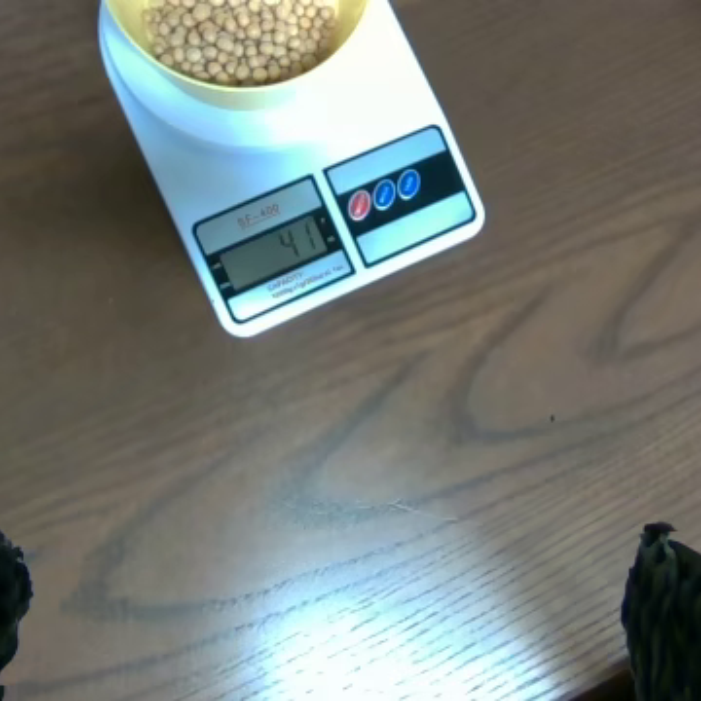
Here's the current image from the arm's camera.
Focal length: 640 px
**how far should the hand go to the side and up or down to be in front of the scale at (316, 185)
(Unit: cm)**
0.8 centimetres left / 0.6 centimetres up

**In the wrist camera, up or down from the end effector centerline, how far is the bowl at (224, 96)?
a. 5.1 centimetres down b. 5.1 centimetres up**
b. 5.1 centimetres up

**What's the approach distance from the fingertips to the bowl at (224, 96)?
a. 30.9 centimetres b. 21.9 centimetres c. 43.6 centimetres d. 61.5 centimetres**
b. 21.9 centimetres

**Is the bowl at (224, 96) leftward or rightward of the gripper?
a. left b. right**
a. left

